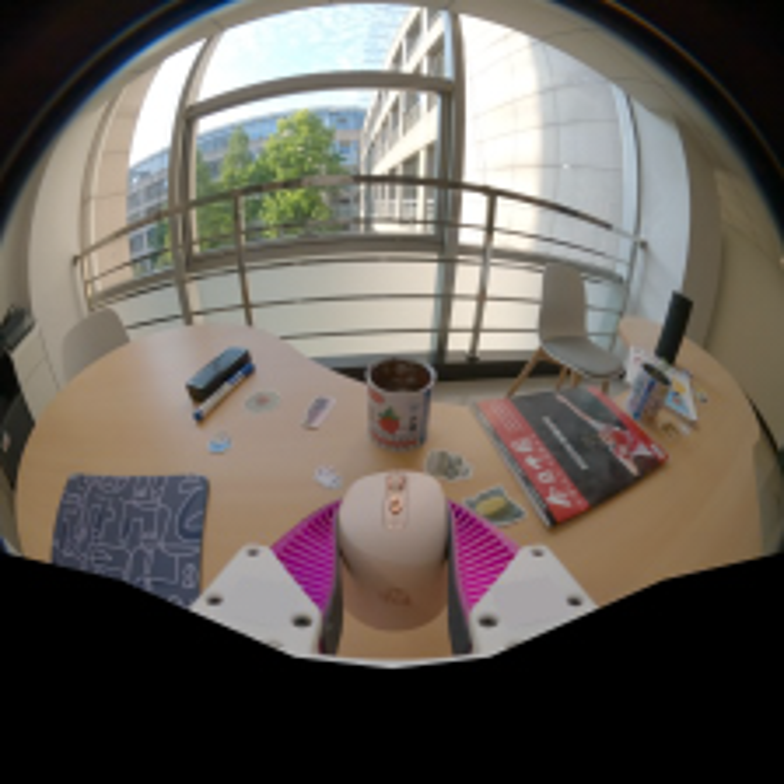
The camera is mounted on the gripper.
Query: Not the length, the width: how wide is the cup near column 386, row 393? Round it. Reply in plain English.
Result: The cup near column 386, row 393: about 3 inches.
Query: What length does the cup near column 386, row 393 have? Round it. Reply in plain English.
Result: It's about 4 inches long.
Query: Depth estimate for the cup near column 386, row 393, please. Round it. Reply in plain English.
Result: Approximately 12 inches.
